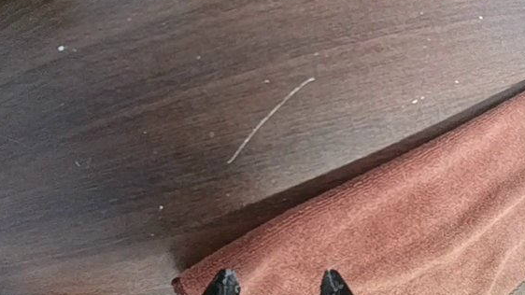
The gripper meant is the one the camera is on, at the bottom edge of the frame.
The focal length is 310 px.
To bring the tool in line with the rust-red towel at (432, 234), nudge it right.
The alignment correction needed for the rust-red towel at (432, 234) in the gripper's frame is 9 cm right and 3 cm down.
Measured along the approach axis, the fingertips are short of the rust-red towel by 5 cm.
